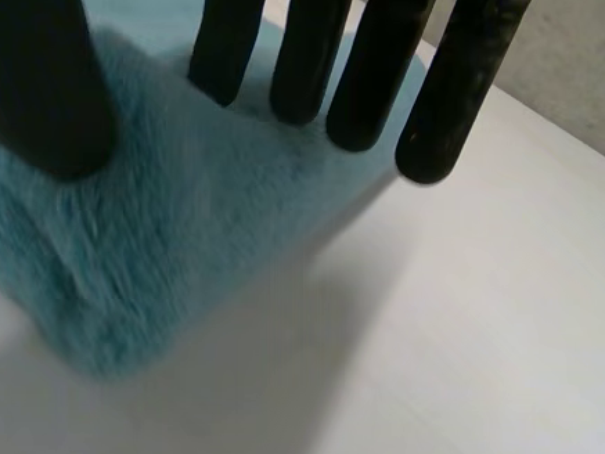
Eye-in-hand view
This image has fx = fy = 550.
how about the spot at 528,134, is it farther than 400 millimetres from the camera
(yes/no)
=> Yes
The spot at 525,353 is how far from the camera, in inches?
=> 12.3 inches
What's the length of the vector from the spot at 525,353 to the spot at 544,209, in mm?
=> 168 millimetres
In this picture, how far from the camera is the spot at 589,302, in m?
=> 0.374 metres
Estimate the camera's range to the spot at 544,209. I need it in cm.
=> 44.1 centimetres
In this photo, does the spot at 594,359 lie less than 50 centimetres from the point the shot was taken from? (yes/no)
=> Yes
